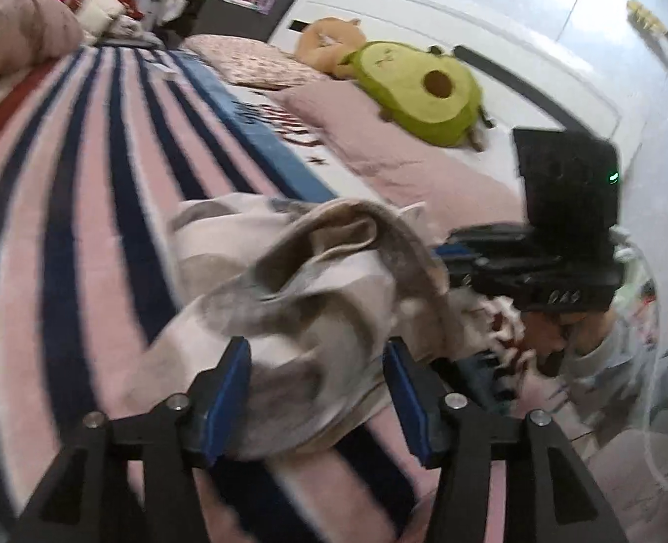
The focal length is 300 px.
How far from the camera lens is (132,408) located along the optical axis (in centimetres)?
11.8

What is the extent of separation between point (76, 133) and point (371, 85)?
0.672 m

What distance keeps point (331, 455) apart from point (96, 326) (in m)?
0.160

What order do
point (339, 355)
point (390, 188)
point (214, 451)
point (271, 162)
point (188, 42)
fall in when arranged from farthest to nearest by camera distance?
point (188, 42) → point (390, 188) → point (271, 162) → point (339, 355) → point (214, 451)

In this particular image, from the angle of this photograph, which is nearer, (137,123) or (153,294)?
(153,294)

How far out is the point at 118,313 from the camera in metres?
0.152

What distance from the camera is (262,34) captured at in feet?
3.647

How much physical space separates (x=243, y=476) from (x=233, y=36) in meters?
1.482

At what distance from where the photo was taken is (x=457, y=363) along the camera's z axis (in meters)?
0.273

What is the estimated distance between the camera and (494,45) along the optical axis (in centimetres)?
61.9

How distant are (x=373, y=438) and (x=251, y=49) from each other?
1.270m

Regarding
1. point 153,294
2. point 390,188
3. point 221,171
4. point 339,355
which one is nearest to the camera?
point 339,355

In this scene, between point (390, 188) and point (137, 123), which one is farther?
point (390, 188)

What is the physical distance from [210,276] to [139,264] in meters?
0.064

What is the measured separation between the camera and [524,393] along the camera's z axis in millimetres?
365

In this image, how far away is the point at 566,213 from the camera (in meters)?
0.154

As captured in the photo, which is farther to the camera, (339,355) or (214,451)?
(339,355)

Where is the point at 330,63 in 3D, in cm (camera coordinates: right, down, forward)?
(-0.2, -70.6, 85.5)

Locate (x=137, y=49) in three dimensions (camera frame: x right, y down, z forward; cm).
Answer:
(-70.6, -81.2, 70.2)

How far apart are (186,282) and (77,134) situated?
31.3 cm

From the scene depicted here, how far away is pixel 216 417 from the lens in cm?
7.4

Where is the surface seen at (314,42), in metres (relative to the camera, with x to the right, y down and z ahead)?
(-0.062, -0.861, 0.899)

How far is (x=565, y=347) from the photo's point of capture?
0.195m
